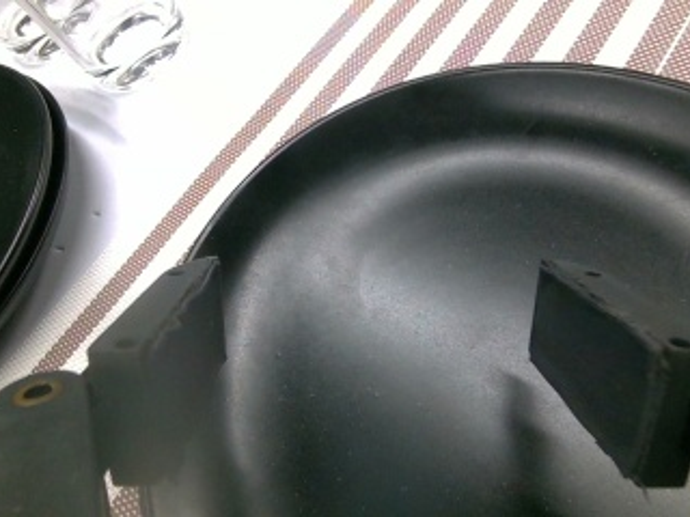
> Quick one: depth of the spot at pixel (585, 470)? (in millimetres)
125 mm.
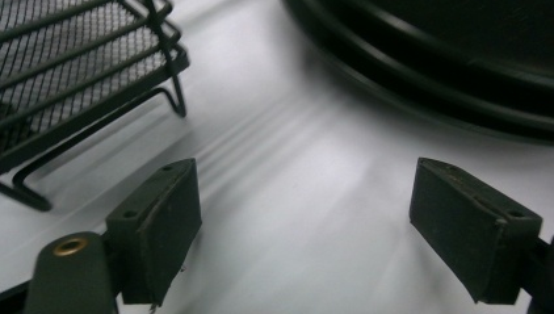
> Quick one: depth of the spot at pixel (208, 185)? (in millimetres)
114 mm.
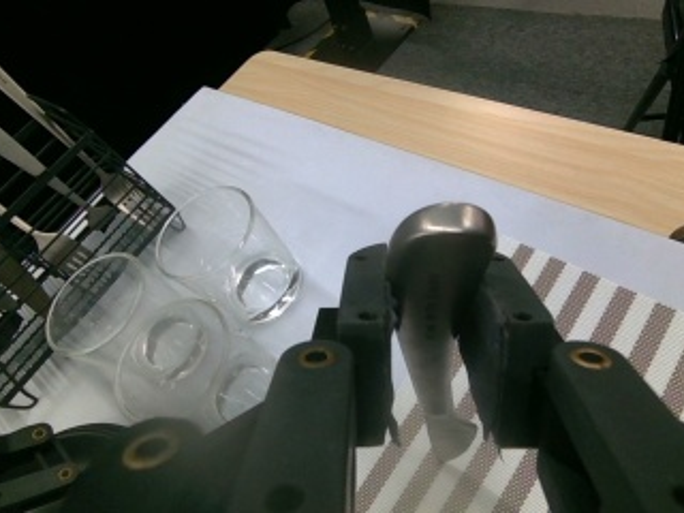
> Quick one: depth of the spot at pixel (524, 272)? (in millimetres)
302 mm.
